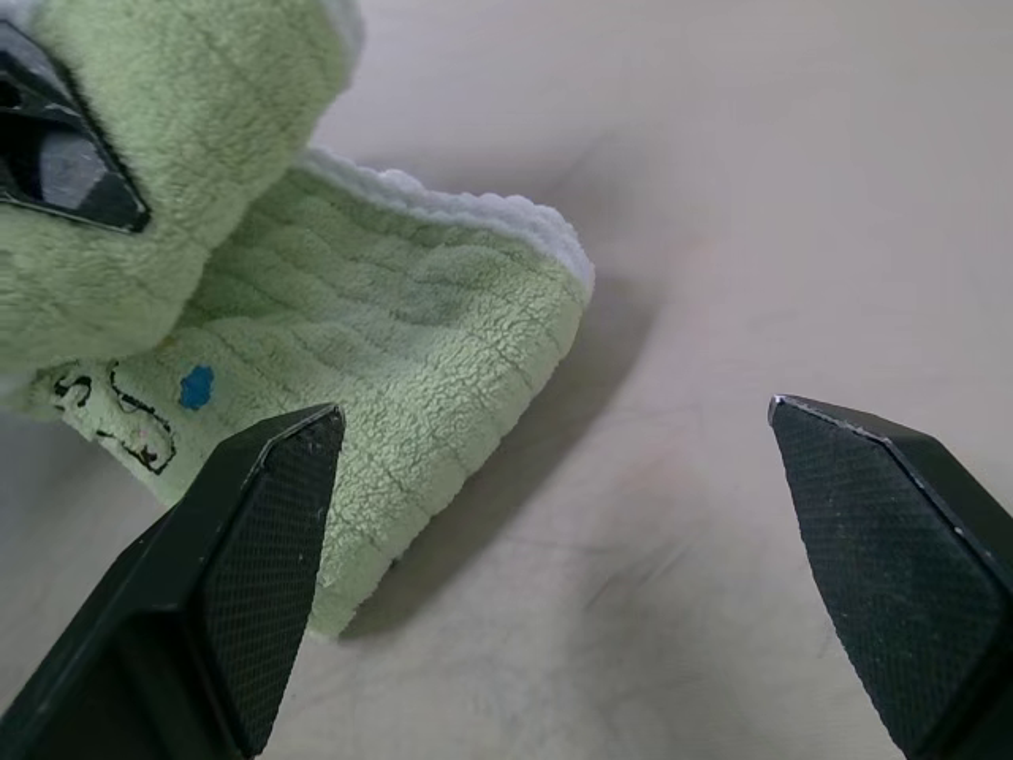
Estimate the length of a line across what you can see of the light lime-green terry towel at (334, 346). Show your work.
Real size ≈ 7.4 cm
Endpoints: (199, 245), (485, 458)
Size in the image = sqrt((485 - 199)^2 + (458 - 245)^2) = 357 px
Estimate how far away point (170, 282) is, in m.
0.122
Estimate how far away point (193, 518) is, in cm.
6.4
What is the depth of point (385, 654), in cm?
13.1
